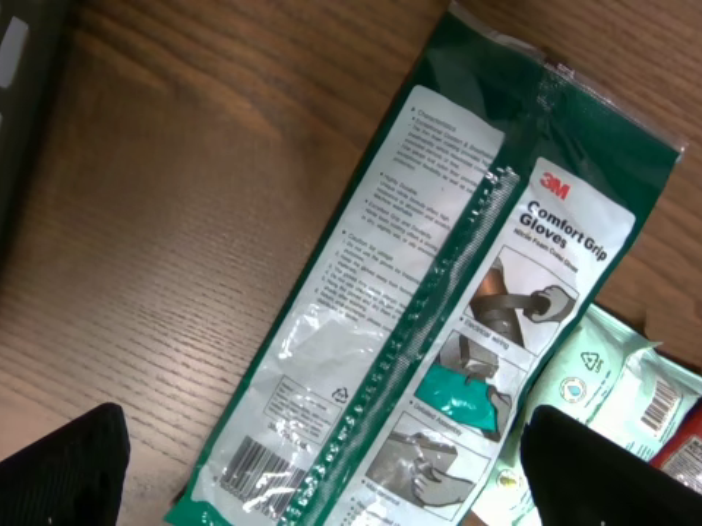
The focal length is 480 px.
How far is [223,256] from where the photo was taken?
0.24 m

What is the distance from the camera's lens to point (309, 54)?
0.23 metres

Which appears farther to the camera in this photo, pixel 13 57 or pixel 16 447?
pixel 16 447

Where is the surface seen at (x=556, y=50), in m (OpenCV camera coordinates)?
(0.103, -0.107, 0.243)

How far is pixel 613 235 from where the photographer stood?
0.24 meters

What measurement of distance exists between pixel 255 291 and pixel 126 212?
0.07 metres

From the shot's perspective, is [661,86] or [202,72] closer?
[202,72]

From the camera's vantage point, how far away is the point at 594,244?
23.7 cm

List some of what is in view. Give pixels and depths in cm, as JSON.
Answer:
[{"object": "pale green wipes packet", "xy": [597, 387], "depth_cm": 24.2}]

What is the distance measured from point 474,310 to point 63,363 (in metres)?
0.21

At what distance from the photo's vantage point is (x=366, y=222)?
233 millimetres

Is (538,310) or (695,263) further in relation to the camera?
(695,263)

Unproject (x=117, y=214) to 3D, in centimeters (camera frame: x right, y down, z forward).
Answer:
(-11.6, -2.4, 23.0)

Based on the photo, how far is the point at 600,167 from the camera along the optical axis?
0.24 metres

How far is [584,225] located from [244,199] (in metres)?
0.17

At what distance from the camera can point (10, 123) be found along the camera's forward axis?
19.7 centimetres

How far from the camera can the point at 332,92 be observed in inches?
9.20

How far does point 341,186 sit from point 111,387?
15.9cm
